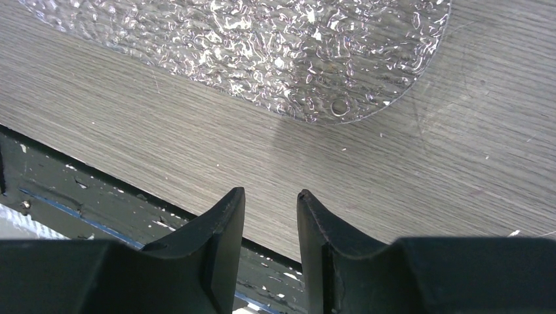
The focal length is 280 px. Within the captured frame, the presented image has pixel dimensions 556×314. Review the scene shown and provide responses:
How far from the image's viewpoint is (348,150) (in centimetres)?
17.6

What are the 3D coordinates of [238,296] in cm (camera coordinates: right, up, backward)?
(-3.4, -12.9, -26.8)

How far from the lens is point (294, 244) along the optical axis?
0.732ft

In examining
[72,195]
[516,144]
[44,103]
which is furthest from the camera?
[72,195]

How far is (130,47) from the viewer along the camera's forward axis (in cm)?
19.2

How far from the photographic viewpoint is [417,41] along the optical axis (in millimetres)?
140

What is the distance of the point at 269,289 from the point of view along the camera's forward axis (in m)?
0.254

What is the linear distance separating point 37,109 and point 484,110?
1.097 ft

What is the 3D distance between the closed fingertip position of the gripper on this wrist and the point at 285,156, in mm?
48

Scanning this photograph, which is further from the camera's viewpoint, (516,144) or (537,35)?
(516,144)

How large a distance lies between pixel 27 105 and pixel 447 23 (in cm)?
32.4

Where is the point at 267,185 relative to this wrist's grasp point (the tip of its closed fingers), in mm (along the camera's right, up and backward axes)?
(-2, 0, -57)

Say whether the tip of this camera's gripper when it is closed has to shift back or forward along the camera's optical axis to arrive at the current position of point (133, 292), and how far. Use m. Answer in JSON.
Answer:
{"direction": "back", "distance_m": 0.110}

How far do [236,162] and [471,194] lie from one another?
150 millimetres

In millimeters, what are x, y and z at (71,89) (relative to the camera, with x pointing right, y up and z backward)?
(-163, 57, -225)

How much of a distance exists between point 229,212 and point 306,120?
91 mm

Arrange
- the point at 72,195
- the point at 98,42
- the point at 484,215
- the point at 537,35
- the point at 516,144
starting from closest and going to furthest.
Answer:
the point at 537,35, the point at 516,144, the point at 484,215, the point at 98,42, the point at 72,195

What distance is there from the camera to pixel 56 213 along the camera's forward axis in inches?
11.90

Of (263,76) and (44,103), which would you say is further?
(44,103)

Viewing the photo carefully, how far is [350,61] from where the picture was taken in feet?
0.505

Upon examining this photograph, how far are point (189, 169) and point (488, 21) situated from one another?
20.4 cm

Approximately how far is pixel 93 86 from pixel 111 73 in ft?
0.077

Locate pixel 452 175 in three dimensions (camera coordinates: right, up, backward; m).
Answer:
(0.103, -0.009, -0.163)

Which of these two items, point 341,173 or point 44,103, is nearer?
point 341,173

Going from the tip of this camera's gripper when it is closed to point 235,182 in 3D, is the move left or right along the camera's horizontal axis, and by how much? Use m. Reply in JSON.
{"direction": "left", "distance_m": 0.027}

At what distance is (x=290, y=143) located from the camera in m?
0.187

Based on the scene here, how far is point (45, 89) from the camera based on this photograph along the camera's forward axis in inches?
9.22
